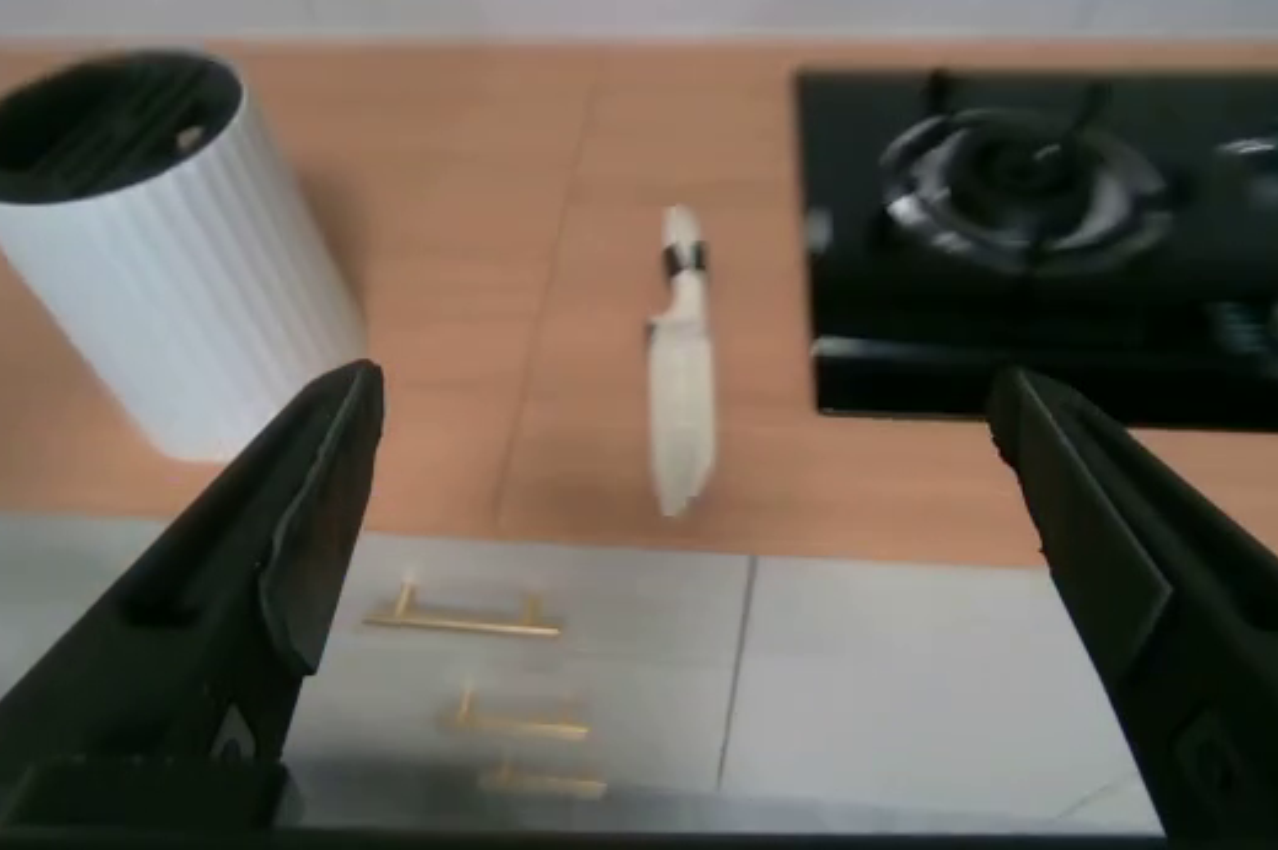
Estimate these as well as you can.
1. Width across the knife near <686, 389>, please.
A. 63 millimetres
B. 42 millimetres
B
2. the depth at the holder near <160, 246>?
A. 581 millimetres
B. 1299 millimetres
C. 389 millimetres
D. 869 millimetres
C
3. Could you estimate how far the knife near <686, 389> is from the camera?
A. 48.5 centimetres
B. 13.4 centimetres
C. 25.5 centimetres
A
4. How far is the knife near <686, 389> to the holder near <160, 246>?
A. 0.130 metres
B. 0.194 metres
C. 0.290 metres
C
